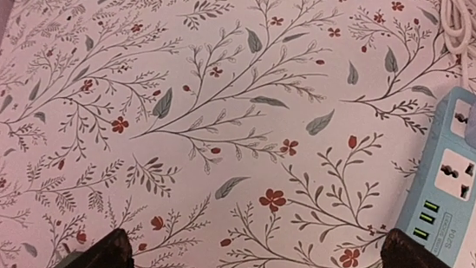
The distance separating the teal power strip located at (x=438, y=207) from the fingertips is 159 millimeters.
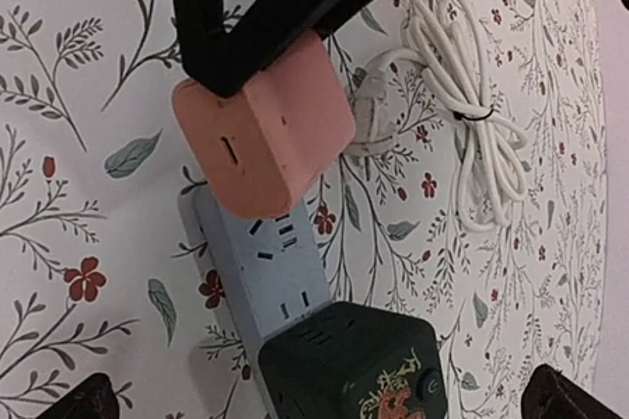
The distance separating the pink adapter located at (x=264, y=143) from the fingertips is 62 millimeters.
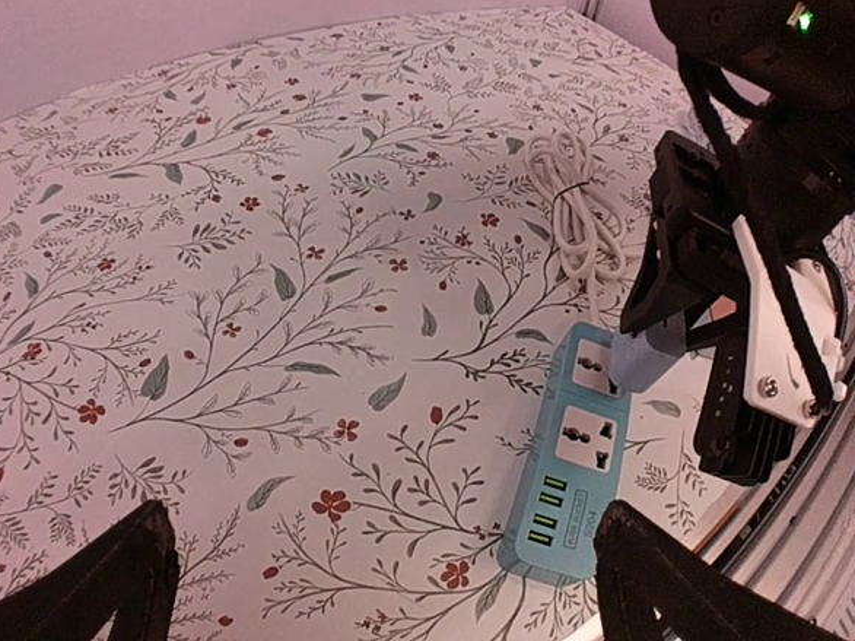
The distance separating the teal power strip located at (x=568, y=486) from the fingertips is 180 millimeters.
